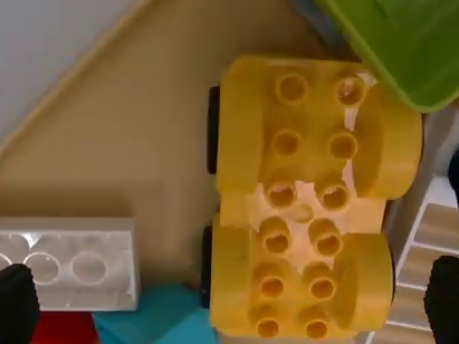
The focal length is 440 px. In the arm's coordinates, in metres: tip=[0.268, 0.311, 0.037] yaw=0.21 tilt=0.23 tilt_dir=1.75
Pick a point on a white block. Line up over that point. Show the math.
White block: pixel (82, 261)
Going straight down, the gripper lands at: (230, 209)
Offset right in the picture ≈ -0.051 m
Offset up in the picture ≈ -0.024 m
Picture right, in the arm's axes = (cos(yaw), sin(yaw)) = (cos(0.21), sin(0.21)) = (0.978, 0.208)
Picture up, in the arm's axes = (-sin(yaw), cos(yaw)) = (-0.208, 0.978)
Move = offset right * picture right + offset up * picture up = -0.051 * (0.978, 0.208) + (-0.024) * (-0.208, 0.978) = (-0.045, -0.034) m
New position = tip + move = (0.268, 0.311) + (-0.045, -0.034) = (0.223, 0.277) m
Distance to move = sqrt((-0.045)^2 + (-0.034)^2) = 0.056 m
Already lined up (within 0.02 m)? 0.056 >= 0.02, so no
